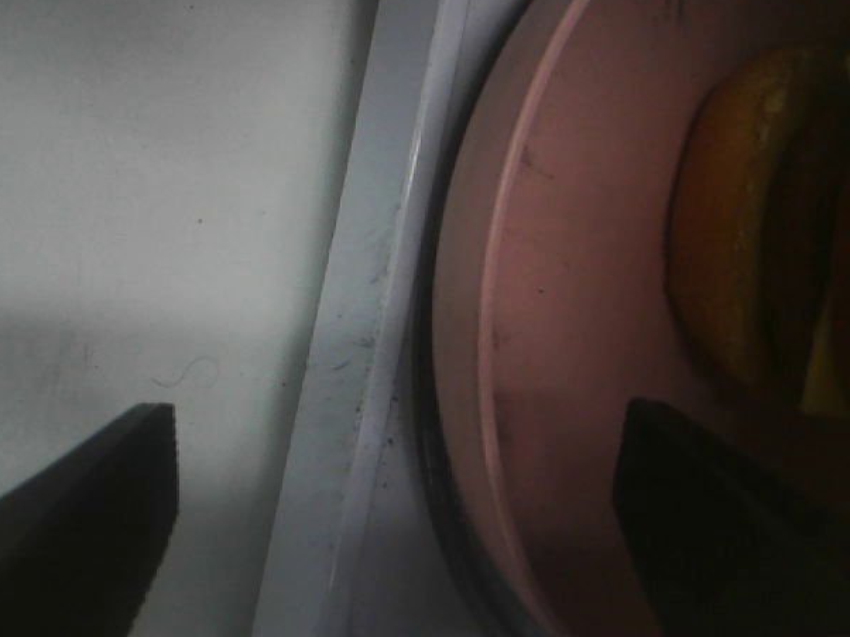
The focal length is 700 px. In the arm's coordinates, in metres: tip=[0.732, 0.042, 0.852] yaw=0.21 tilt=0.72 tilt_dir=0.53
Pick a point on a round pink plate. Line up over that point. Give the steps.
Round pink plate: pixel (566, 312)
Where the gripper would land: (191, 355)
Offset right in the image: about 0.083 m
Offset up in the image: about 0.009 m
Image right, in the arm's axes = (cos(yaw), sin(yaw)) = (cos(0.21), sin(0.21)) = (0.978, 0.208)
Image up, in the arm's axes = (-sin(yaw), cos(yaw)) = (-0.208, 0.978)
Move = offset right * image right + offset up * image up = 0.083 * (0.978, 0.208) + 0.009 * (-0.208, 0.978) = (0.079, 0.026) m
Target = tip + move = (0.732, 0.042) + (0.079, 0.026) = (0.811, 0.068) m
Distance to move = sqrt(0.079^2 + 0.026^2) = 0.083 m
Lined up to begin with (within 0.02 m)? 0.083 >= 0.02, so no
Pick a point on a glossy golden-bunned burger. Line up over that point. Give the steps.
Glossy golden-bunned burger: pixel (739, 240)
Where the gripper would land: (191, 355)
Offset right in the image: about 0.124 m
Offset up in the image: about 0.028 m
Image right, in the arm's axes = (cos(yaw), sin(yaw)) = (cos(0.21), sin(0.21)) = (0.978, 0.208)
Image up, in the arm's axes = (-sin(yaw), cos(yaw)) = (-0.208, 0.978)
Move = offset right * image right + offset up * image up = 0.124 * (0.978, 0.208) + 0.028 * (-0.208, 0.978) = (0.115, 0.053) m
Target = tip + move = (0.732, 0.042) + (0.115, 0.053) = (0.847, 0.095) m
Distance to move = sqrt(0.115^2 + 0.053^2) = 0.127 m
Lined up to begin with (within 0.02 m)? 0.127 >= 0.02, so no
